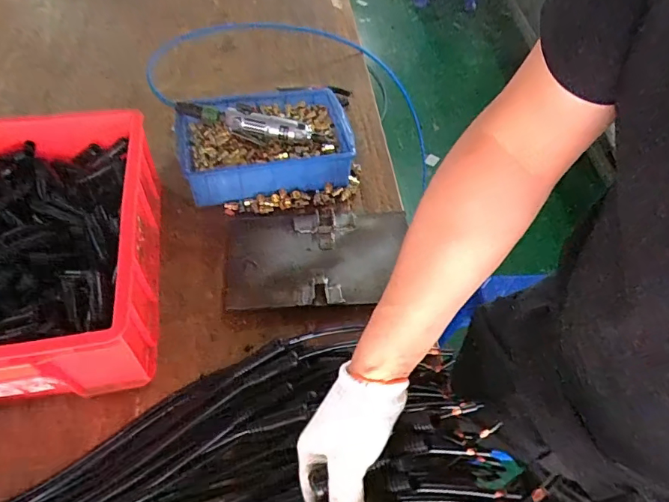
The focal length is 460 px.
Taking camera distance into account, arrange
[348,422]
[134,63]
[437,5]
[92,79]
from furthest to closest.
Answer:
[437,5]
[134,63]
[92,79]
[348,422]

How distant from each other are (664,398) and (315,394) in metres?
0.36

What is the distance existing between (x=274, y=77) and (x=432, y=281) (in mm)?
839

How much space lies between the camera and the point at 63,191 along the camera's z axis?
67.8cm

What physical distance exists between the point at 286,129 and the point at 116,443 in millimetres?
541

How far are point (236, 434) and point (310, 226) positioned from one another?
0.34 meters

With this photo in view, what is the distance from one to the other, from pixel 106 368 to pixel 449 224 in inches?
18.40

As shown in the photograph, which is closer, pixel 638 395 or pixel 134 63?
pixel 638 395

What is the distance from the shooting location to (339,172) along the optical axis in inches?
32.06

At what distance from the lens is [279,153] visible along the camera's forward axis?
832 millimetres

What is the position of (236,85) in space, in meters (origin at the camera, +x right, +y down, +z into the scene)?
(-0.225, -0.379, 1.059)

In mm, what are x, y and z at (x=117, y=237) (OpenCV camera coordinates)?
(-293, -18, 622)

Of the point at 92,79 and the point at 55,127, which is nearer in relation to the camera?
the point at 55,127

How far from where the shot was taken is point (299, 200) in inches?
31.70

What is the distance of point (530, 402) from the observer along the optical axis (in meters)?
0.53

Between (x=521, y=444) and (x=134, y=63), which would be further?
(x=134, y=63)

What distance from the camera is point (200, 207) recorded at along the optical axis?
781 mm

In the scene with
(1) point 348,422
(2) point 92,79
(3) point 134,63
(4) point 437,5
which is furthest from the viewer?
(4) point 437,5

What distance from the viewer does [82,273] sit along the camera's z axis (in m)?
0.59

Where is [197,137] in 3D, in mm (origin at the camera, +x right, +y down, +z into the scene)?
(-246, -203, 826)

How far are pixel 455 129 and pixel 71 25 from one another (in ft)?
4.96

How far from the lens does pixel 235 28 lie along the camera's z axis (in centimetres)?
101.3

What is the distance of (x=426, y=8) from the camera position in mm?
2478
